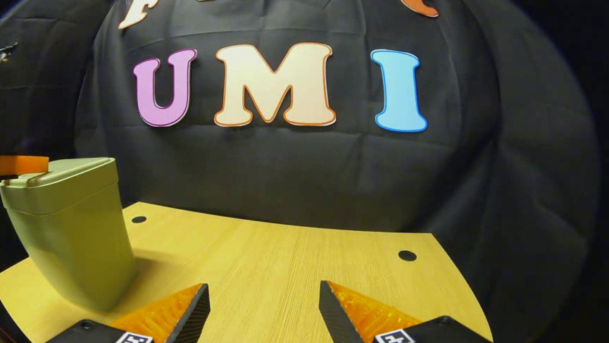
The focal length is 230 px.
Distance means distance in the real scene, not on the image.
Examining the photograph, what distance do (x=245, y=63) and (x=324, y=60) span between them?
0.237m

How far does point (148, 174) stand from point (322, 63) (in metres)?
0.728

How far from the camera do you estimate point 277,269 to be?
461mm

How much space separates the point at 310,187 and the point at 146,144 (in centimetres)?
59.7

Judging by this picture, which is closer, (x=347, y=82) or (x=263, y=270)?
(x=263, y=270)

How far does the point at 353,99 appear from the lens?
0.603 metres

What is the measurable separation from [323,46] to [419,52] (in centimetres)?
32.4

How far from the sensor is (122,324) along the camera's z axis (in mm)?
59

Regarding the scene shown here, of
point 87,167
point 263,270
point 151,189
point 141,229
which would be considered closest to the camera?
point 87,167

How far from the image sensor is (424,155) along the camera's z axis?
24.13 inches

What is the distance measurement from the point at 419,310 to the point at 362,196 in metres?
0.402

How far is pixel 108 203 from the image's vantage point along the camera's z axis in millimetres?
285

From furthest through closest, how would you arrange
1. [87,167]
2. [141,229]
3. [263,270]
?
[141,229], [263,270], [87,167]

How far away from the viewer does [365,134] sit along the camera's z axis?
61.6 centimetres

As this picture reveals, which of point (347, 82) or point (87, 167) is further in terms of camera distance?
point (347, 82)

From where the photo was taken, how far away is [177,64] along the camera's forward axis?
1.869ft

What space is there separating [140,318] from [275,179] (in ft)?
1.950

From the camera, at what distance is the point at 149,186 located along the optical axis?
26.99 inches

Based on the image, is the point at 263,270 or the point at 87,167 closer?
the point at 87,167

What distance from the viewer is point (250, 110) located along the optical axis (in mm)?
625

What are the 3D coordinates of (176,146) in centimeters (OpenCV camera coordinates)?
(-41.8, -10.0, 65.1)

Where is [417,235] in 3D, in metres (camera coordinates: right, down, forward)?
(0.385, 0.229, 0.654)

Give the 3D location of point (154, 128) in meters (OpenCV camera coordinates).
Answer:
(-0.505, -0.180, 0.633)
